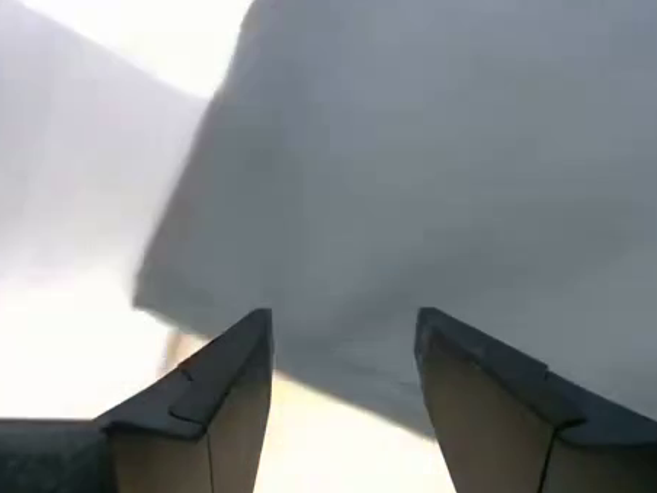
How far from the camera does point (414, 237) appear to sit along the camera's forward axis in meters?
0.155

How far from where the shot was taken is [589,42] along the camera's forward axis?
14.0 centimetres

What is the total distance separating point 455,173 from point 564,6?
2.17 inches

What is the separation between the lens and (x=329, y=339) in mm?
160

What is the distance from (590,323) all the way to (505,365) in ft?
0.262

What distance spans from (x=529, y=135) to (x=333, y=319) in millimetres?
83

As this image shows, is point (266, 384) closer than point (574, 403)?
No

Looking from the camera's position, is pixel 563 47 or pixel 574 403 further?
pixel 563 47

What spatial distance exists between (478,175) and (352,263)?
4.8 cm

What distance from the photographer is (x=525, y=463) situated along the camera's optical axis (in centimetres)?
6.4

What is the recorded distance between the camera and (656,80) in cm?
13.5

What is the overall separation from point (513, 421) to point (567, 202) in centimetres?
9.4

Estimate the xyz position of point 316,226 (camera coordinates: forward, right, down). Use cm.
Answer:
(16.2, -0.5, -0.7)

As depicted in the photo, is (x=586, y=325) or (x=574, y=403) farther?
(x=586, y=325)

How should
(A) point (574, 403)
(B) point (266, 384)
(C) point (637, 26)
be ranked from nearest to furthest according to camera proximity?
1. (A) point (574, 403)
2. (B) point (266, 384)
3. (C) point (637, 26)

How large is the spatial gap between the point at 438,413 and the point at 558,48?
0.368 ft

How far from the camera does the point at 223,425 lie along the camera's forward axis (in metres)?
0.063

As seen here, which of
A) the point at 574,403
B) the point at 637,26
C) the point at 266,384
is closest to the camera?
the point at 574,403

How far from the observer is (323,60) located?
0.531ft

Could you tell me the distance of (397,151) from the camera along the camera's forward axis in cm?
15.6

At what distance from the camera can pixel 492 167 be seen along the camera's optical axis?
14.8 centimetres

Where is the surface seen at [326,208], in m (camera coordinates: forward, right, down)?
(0.161, -0.001, -0.013)

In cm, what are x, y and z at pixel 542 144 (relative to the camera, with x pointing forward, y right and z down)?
(14.4, 6.2, -3.0)
